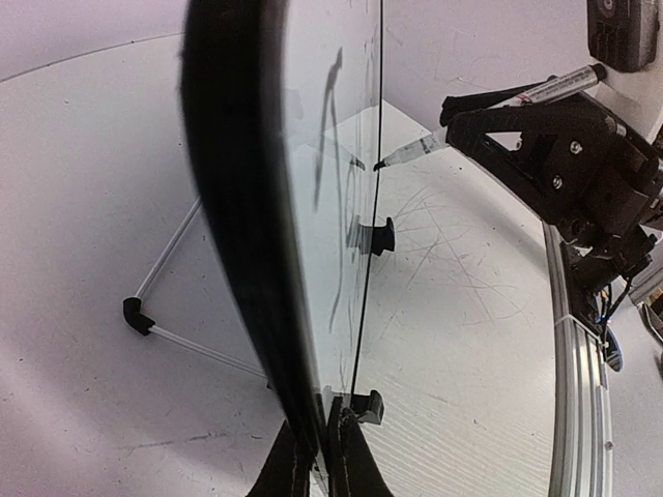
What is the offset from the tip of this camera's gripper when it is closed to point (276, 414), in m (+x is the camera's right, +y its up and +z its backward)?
(-0.028, -0.053, -0.102)

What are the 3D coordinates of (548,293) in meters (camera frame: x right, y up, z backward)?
(0.324, -0.074, -0.431)

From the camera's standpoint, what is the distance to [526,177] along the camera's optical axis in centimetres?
15.7

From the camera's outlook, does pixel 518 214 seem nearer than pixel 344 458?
No

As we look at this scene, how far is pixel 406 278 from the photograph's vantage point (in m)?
0.324

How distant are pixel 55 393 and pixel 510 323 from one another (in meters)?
0.410

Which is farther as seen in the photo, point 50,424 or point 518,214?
point 518,214

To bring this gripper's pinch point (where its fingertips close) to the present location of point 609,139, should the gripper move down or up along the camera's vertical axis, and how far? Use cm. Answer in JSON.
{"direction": "up", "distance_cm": 10.1}

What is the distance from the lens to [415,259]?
0.349 meters

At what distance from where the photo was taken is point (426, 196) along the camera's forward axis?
0.444 metres

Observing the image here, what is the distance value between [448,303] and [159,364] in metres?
0.260

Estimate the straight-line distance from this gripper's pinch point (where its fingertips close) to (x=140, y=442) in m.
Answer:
0.126

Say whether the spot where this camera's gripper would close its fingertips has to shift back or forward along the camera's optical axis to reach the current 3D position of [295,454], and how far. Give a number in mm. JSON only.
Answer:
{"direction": "back", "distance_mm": 27}

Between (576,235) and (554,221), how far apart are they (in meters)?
0.016

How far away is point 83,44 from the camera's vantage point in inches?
14.10

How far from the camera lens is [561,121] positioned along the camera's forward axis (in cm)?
12.8

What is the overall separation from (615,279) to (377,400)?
45.8cm

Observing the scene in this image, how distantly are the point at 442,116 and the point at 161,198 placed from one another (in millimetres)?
219

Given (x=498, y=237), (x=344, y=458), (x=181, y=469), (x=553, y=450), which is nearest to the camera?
(x=344, y=458)

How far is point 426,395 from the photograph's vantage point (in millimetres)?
246

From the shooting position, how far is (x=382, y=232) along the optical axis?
322 millimetres

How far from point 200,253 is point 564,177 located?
237 mm

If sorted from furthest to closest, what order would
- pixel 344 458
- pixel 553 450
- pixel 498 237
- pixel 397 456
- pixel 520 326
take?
pixel 498 237 → pixel 520 326 → pixel 553 450 → pixel 397 456 → pixel 344 458

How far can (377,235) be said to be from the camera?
322mm

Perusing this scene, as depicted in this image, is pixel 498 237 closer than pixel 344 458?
No

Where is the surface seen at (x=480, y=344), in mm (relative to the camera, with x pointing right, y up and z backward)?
(151, -98, -306)

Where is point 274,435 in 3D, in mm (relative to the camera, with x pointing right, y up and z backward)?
(-29, -114, -185)
